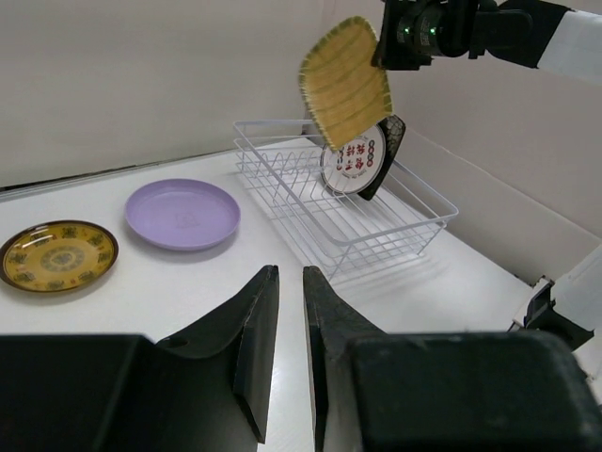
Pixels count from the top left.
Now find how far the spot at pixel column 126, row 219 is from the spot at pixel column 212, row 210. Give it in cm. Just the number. 15.5
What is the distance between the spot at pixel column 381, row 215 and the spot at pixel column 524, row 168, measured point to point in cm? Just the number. 30.6
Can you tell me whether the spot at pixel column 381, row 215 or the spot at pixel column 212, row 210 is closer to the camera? spot at pixel column 212, row 210
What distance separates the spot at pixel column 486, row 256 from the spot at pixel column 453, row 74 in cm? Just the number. 41.7
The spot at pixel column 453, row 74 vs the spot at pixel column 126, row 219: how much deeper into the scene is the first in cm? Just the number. 19.9
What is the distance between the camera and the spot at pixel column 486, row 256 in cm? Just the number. 85.8
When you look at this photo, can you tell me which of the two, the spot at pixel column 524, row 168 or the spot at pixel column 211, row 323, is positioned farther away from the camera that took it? spot at pixel column 524, row 168
